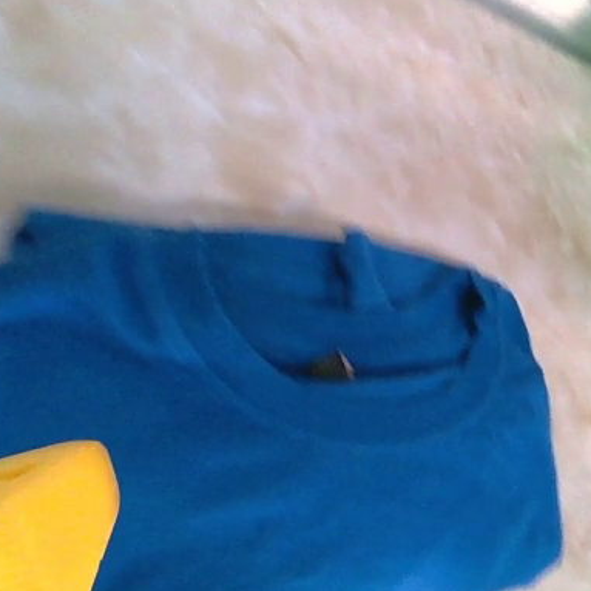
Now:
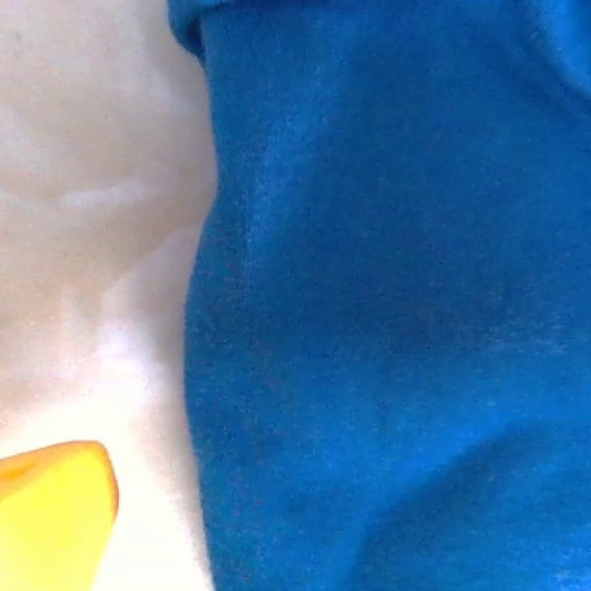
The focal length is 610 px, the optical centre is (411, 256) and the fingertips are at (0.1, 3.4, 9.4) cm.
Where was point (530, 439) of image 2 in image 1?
[144, 568]
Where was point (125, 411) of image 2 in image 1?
out of view
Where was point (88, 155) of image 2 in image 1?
out of view
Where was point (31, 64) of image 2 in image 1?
out of view
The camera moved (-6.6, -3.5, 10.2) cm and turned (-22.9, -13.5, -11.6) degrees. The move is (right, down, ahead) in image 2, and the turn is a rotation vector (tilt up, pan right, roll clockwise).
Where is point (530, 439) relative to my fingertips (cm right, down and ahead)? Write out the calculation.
Match in image 1: (144, 568)
Lens distortion: small
Without the rotation = (144, 568) rotated by (22.9, 13.5, 11.6) degrees = (294, 254)
Disparity in x = 294 - 530 = -236 px
Pixels from centre = 294 - 411 = -117 px
Depth = (focal length * move right - pixels from centre * move ahead) / disparity = (610 * (-6.6) - (-117) * 10.2) / (-236) = (-4026 - (-1193.4)) / (-236) = -2832.6 / (-236) = 12.0 cm
Right of the camera = (x - centre x) * depth / focal length = (530 - 411) * 12.0 / 610 = 2.3 cm
Down from the camera = (y - centre y) * depth / focal length = (439 - 256) * 12.0 / 610 = 3.6 cm
From the fingertips = (right, down, depth) - fingertips = (2.3, 3.6, 12.0) - (0.1, 3.4, 9.4) = (2.2, 0.2, 2.6) cm
Would the fingertips close on that exact spot? no
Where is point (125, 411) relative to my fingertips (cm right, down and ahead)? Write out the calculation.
Match in image 1: out of view, so can't triangulate
Estimated depth ≈ 11.3 cm
Right of the camera = (x - centre x) * depth / focal length = (125 - 411) * 11.3 / 610 = -5.3 cm
Down from the camera = (y - centre y) * depth / focal length = (411 - 256) * 11.3 / 610 = 2.9 cm
From the fingertips = (right, down, depth) - fingertips = (-5.3, 2.9, 11.3) - (0.1, 3.4, 9.4) = (-5.4, -0.5, 1.9) cm
Would the fingertips close on that exact spot? no
